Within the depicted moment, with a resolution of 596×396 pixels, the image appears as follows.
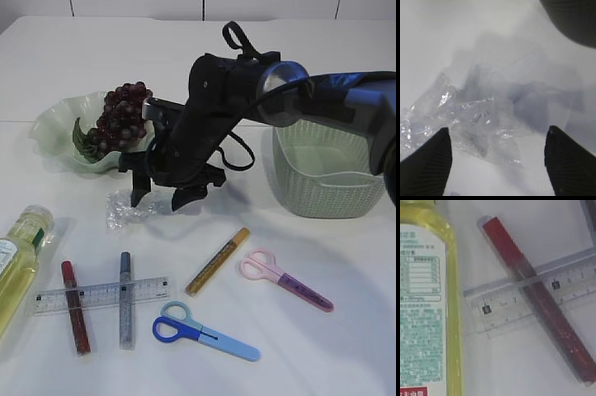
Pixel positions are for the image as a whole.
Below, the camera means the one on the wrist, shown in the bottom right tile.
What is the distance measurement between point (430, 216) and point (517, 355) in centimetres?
11.4

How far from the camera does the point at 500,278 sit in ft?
1.053

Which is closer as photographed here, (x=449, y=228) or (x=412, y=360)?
(x=412, y=360)

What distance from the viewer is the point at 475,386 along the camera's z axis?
0.310 meters

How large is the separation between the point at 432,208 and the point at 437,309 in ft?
0.199

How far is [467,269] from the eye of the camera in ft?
1.040

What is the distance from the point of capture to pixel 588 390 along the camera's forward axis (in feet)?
1.080

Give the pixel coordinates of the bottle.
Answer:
[400,317]

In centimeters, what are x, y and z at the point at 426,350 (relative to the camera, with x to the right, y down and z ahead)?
(-3.8, 2.8, 24.4)

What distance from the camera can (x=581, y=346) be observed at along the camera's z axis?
31.8cm

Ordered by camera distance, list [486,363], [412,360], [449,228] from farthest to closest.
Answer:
[486,363]
[449,228]
[412,360]

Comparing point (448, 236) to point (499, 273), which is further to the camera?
point (499, 273)

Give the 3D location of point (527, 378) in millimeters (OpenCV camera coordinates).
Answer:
(20, 55, 319)

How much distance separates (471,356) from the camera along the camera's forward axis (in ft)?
1.023

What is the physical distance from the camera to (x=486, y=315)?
0.313 meters

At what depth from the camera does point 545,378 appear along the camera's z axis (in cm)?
32.2

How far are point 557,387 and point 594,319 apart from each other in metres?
0.055

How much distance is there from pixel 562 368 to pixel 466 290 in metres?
0.086
